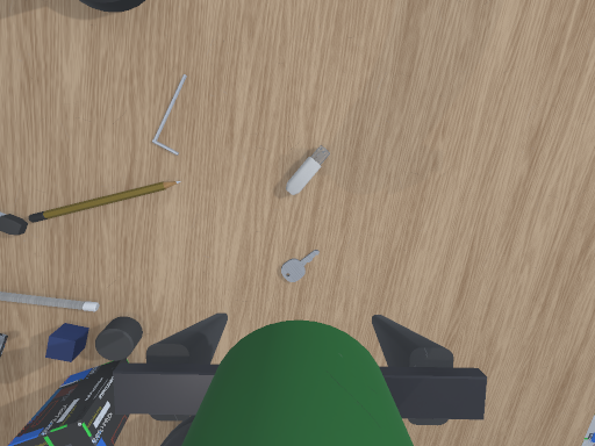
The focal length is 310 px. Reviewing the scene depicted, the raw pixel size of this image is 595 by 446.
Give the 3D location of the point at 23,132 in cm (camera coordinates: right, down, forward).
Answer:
(-24.3, -8.0, 27.3)

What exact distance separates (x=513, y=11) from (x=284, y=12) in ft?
0.712

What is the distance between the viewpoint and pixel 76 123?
276 mm

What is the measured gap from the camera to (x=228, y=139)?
29.2 cm

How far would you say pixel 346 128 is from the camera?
30.0 centimetres

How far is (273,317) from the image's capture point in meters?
0.337

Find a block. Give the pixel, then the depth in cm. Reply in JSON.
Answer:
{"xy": [66, 342], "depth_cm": 29.5}

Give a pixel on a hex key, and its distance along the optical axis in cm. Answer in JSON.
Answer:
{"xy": [166, 116], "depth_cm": 28.0}

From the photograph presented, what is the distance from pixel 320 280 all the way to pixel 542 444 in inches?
15.62

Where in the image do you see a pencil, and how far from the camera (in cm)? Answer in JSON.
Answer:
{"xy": [101, 201], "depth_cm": 28.5}

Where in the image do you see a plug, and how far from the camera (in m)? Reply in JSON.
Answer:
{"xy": [307, 171], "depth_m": 0.293}

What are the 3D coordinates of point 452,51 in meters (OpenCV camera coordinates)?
(0.148, -0.164, 0.294)

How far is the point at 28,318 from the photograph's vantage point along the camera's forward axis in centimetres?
31.0

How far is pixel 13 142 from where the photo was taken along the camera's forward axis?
0.900 ft

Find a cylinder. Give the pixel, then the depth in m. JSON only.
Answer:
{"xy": [119, 338], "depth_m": 0.297}

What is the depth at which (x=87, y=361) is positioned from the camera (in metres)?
0.327

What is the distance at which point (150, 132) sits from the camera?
0.284 metres

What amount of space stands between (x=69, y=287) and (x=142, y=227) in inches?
3.84

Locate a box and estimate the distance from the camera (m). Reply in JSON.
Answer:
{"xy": [78, 412], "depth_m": 0.261}

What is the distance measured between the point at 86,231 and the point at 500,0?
450mm

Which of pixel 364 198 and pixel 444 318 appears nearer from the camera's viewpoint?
pixel 364 198

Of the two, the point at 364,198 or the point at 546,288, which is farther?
the point at 546,288

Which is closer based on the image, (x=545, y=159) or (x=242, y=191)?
(x=242, y=191)
